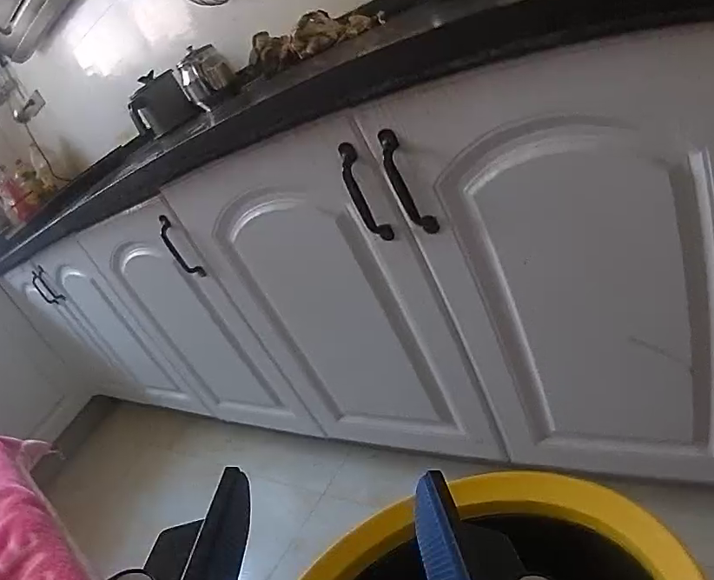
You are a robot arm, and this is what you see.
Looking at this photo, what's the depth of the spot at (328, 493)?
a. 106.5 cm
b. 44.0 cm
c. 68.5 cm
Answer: a
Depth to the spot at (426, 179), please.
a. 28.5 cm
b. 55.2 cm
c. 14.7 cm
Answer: b
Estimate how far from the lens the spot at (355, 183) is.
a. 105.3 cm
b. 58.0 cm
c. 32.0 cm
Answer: b
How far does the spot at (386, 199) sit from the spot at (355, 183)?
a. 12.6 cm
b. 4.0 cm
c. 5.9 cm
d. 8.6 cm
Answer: b
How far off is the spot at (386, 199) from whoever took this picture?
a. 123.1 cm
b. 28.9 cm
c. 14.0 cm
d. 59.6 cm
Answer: d
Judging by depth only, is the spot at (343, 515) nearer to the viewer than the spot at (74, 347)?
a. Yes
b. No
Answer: a
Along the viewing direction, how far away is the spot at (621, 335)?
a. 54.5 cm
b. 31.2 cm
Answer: a
